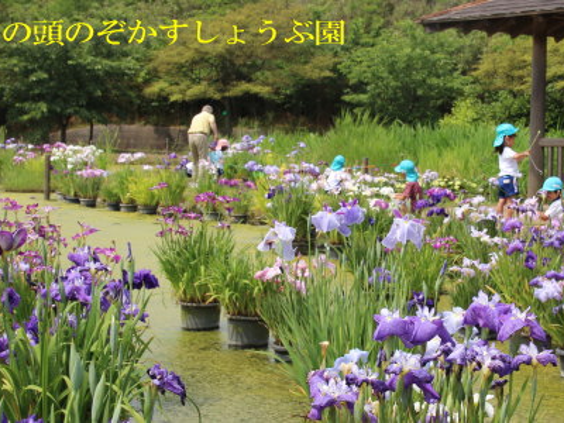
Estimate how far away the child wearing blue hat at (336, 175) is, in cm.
713.5
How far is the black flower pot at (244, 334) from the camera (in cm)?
444.1
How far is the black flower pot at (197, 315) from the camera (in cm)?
480.1
